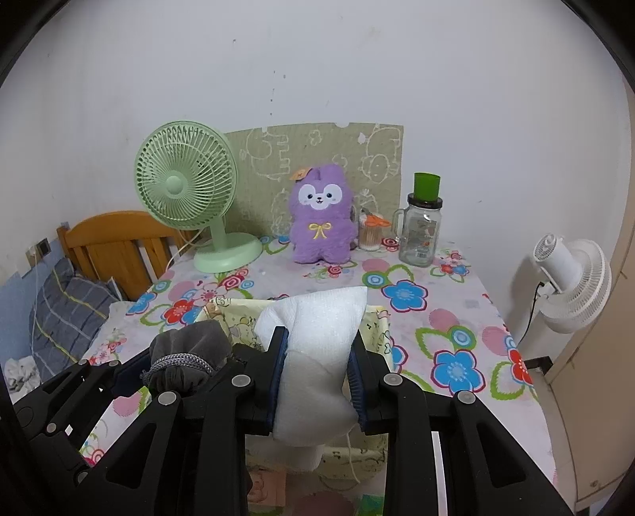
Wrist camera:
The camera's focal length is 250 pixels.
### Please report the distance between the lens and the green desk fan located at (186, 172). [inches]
Close to 13.6 in.

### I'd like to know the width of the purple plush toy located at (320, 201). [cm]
12.3 cm or so.

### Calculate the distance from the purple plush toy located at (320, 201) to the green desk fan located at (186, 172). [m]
They're about 0.266 m apart.

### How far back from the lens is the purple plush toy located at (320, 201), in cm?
I'd say 48.0 cm.

